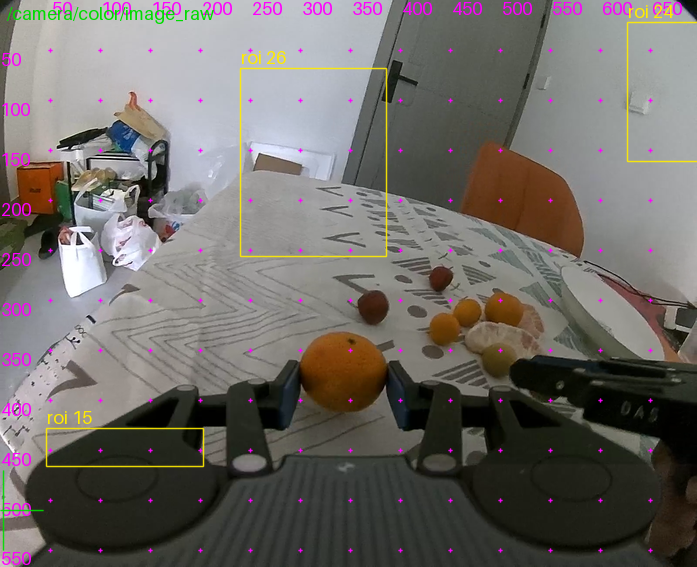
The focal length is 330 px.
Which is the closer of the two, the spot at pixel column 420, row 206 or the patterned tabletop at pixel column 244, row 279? patterned tabletop at pixel column 244, row 279
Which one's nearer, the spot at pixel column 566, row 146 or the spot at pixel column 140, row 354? spot at pixel column 140, row 354
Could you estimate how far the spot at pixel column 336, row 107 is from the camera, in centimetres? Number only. 147.2
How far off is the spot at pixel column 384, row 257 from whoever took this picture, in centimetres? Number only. 33.3
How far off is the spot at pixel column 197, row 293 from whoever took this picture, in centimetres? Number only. 22.3
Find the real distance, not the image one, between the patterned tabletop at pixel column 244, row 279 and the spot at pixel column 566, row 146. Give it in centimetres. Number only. 157.9
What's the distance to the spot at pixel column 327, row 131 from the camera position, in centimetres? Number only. 154.2
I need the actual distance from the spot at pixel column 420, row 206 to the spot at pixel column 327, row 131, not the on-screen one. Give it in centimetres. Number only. 123.5
